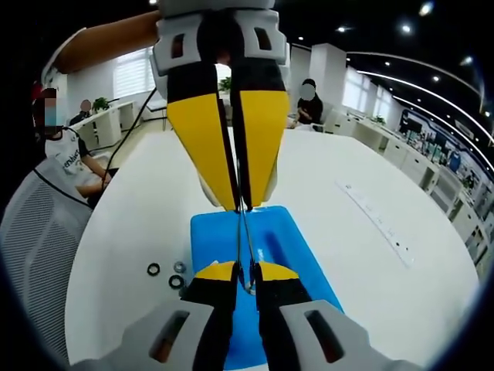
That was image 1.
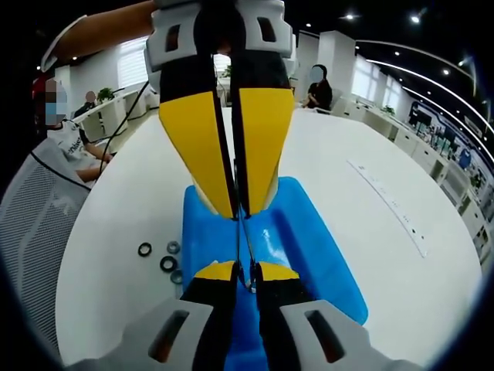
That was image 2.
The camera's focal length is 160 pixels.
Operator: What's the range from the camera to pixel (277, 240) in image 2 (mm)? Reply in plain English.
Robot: Pixel (277, 240) in image 2 has a depth from the camera of 175 millimetres.
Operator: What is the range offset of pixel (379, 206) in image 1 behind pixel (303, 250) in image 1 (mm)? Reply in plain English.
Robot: The difference in camera distance, pixel (379, 206) in image 1 minus pixel (303, 250) in image 1, is 152 millimetres.
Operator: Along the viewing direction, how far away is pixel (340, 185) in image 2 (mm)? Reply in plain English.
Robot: Pixel (340, 185) in image 2 is at a depth of 266 millimetres.
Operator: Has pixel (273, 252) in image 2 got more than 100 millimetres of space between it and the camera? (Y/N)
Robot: Y
